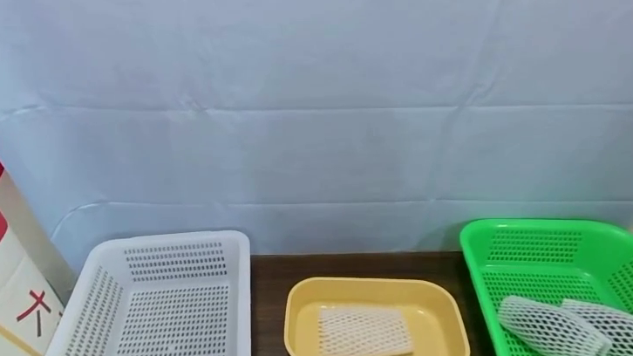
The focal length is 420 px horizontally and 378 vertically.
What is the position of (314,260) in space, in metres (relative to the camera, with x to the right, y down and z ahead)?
(-0.005, 0.167, 0.755)

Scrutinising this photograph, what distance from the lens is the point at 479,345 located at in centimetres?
63.4

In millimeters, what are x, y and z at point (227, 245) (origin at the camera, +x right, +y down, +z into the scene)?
(-154, 131, 707)

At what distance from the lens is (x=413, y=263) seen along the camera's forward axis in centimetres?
76.5

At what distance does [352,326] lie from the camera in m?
0.617

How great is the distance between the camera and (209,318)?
0.673m

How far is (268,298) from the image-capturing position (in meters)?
0.693

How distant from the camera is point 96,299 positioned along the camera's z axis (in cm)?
62.8

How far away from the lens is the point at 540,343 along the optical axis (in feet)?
1.937

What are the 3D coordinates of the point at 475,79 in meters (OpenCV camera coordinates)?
(0.195, -0.135, 0.549)

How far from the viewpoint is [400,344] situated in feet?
2.005

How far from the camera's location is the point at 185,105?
553 millimetres

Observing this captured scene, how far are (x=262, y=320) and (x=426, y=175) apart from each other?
0.368 meters

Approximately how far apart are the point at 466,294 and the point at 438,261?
8.1 cm

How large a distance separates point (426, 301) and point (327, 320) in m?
0.155

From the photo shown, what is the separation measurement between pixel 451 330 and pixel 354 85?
408mm

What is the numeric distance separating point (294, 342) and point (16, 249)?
0.429 meters
